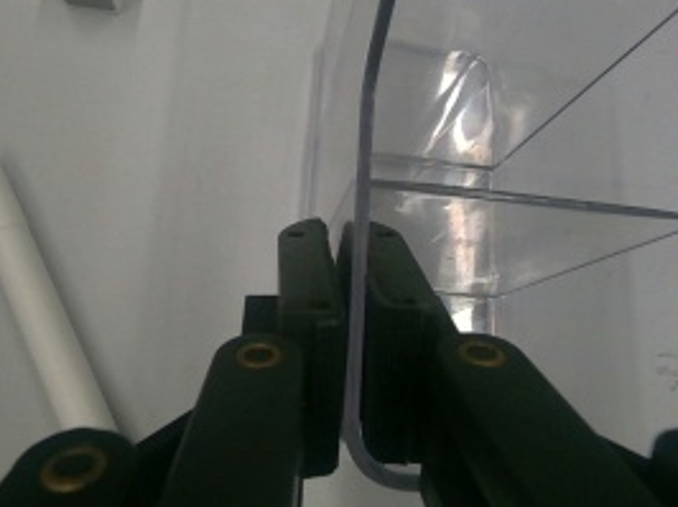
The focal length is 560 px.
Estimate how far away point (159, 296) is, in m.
0.17
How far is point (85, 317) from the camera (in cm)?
16.6
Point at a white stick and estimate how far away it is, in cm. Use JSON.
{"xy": [70, 385], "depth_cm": 14.9}
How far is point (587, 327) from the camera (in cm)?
17.3
